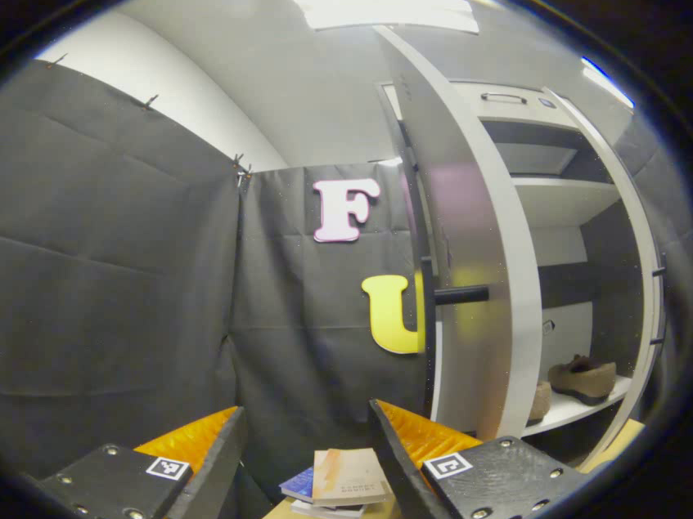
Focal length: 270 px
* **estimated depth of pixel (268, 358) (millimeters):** 999
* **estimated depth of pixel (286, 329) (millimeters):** 1025
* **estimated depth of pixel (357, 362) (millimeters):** 945
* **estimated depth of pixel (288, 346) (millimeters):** 1002
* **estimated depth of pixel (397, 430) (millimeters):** 109
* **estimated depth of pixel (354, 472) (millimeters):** 549
